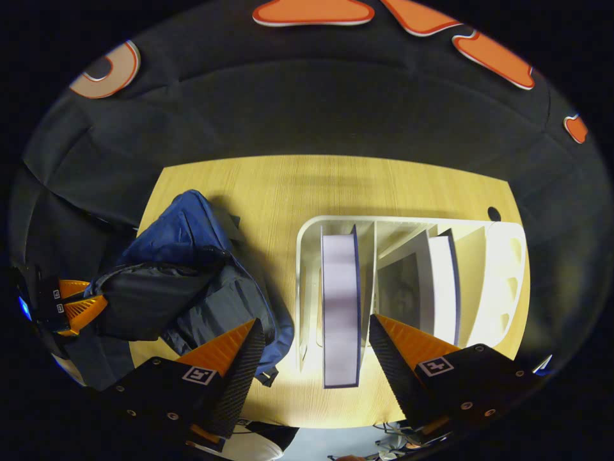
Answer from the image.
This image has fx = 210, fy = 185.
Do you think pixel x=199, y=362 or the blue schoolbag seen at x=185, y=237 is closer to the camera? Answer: pixel x=199, y=362
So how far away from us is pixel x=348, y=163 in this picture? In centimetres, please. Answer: 48.4
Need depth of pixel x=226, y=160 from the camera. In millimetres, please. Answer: 527
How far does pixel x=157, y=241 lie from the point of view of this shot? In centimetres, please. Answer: 35.5
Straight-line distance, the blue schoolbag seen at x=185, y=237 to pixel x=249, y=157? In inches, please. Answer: 12.1
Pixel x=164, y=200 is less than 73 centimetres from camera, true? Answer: yep
